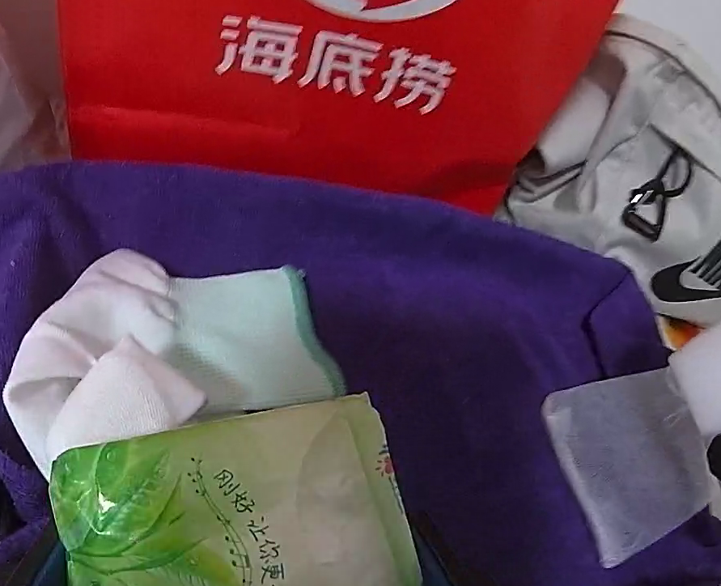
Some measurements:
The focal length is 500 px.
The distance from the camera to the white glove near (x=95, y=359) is 12 centimeters.
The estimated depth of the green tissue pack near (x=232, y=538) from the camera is 8 centimeters.
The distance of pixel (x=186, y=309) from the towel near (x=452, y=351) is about 13 centimeters.
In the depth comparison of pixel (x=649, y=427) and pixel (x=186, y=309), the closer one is pixel (x=186, y=309).
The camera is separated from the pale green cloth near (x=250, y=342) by 18 centimeters.
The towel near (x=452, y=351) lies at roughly 23 centimeters from the camera.
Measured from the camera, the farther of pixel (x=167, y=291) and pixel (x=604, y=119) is pixel (x=604, y=119).
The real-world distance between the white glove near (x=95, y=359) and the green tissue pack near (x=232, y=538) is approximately 7 centimeters.
